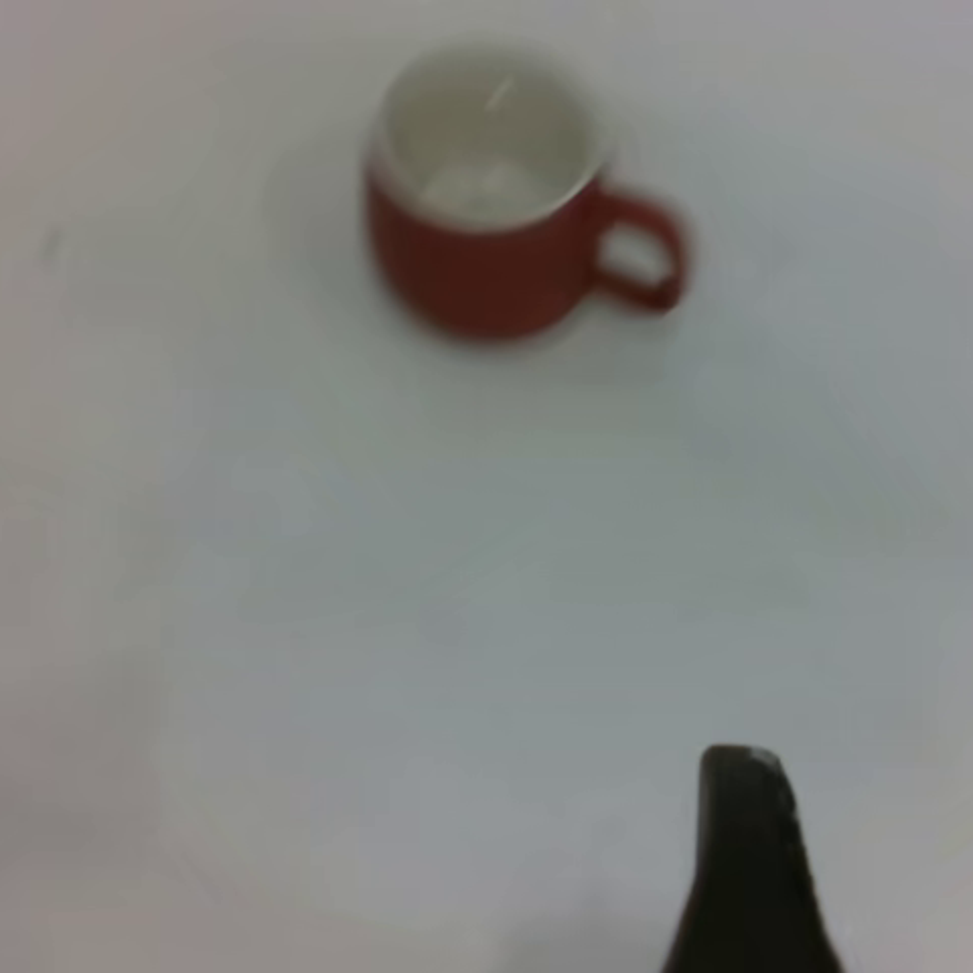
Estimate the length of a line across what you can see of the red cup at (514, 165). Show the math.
Real size ≈ 10.4 cm
Edges: (493, 47), (543, 329)
Size in the image = √((543 - 493)² + (329 - 47)²) = 286 px
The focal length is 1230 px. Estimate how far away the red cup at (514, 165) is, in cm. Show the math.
Depth = focal length × real size / size in the image = 1230 × 10.4 / 286 = 44.7 cm
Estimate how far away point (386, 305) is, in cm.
49.5
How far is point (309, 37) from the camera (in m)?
0.538
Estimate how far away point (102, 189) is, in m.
0.503
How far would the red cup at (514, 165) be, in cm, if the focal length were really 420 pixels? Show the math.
Depth = focal length × real size / size in the image = 420 × 10.4 / 286 = 15.3 cm
